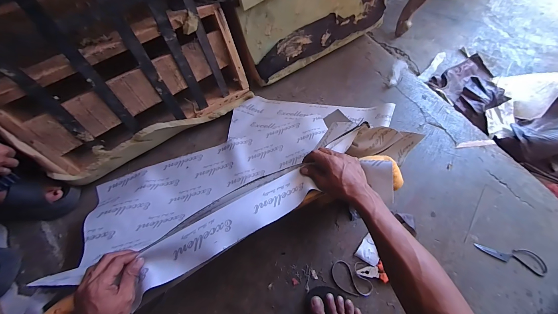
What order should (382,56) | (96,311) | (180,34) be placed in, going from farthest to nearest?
1. (382,56)
2. (180,34)
3. (96,311)

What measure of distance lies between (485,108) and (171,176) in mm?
1103

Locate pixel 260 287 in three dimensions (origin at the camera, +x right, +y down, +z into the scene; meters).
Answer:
(-0.046, 0.319, 0.594)

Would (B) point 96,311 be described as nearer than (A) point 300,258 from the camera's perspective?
Yes

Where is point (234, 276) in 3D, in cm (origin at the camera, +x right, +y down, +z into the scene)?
(-10.9, 29.4, 59.5)

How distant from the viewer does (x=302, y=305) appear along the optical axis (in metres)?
0.586

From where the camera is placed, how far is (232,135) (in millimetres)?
742

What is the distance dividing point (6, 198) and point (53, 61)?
0.339 m

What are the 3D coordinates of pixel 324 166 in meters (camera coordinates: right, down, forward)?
(0.087, 0.018, 0.463)

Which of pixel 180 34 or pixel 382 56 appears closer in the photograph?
pixel 180 34

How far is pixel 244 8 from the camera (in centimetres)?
63.0

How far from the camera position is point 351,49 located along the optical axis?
2.937ft

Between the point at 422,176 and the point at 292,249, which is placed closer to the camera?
the point at 292,249

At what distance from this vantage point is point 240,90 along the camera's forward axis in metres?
0.770

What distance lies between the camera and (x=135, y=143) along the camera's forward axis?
0.645m

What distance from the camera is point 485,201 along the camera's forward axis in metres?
0.697

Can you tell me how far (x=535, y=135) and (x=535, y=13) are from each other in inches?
37.77

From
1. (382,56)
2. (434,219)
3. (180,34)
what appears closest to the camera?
(180,34)

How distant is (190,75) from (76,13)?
0.250 meters

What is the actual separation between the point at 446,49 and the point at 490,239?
0.868 m

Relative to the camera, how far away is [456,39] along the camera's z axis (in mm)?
1143

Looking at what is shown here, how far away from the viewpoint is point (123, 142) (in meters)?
0.657

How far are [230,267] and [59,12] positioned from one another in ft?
2.111
